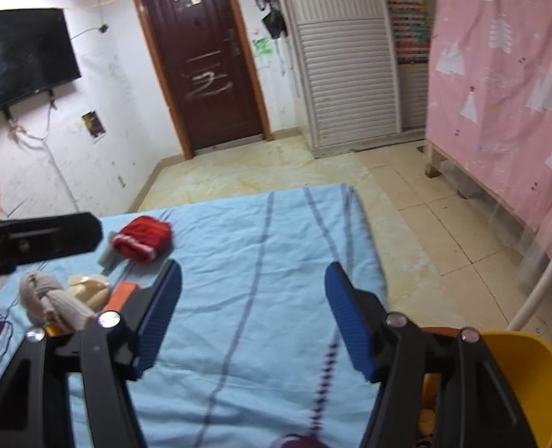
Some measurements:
Q: Work out whether the spot at column 294, row 205 or the brown door at column 204, row 56 is the more distant one.
A: brown door at column 204, row 56
Q: Find the depth of the spot at column 430, row 3. I need it in m. Leave out the unit.
A: 1.34
Q: Can you measure the brown door at column 204, row 56 to the spot at column 214, row 40, in m? Leave out the unit.
A: 0.17
Q: What is the Euclidean distance between the spot at column 430, row 3 and the spot at column 143, row 18, in m? Leave out the unit.
A: 2.48
Q: Please tell me the depth of the spot at column 229, row 53 as seen from the camera. I need it in m. Leave out the unit.
A: 2.09
